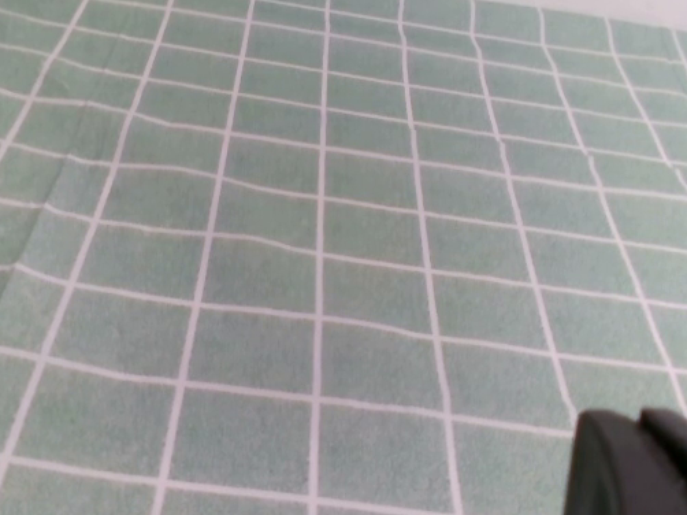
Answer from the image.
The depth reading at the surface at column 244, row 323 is 353 millimetres.
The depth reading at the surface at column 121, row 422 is 305 millimetres.
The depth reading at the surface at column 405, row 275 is 398 millimetres.
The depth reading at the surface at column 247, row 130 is 458 millimetres.
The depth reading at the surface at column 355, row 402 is 337 millimetres.
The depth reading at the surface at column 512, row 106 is 537 millimetres.
